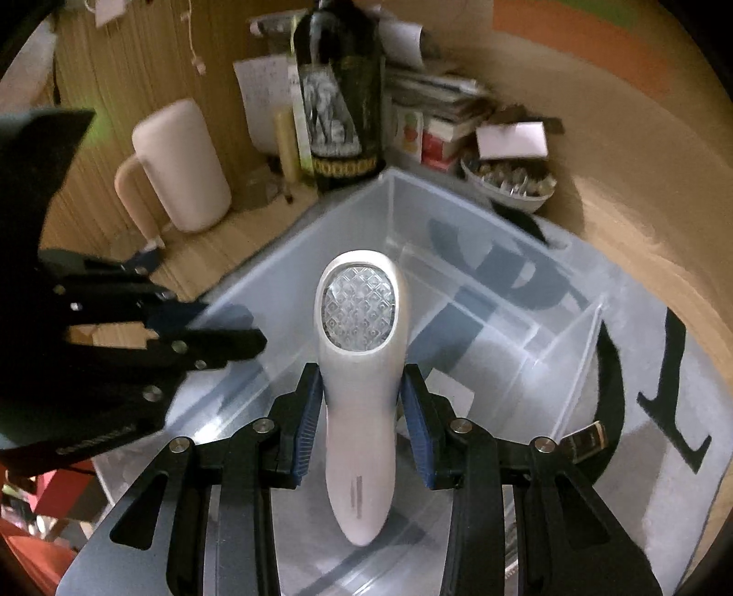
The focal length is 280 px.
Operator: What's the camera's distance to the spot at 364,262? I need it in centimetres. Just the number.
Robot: 11
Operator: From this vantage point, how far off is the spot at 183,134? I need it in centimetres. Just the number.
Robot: 20
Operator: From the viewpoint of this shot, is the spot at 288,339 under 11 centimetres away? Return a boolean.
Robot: false
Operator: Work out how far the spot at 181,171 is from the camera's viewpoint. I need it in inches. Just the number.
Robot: 9
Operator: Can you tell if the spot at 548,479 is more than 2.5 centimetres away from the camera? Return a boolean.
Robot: true
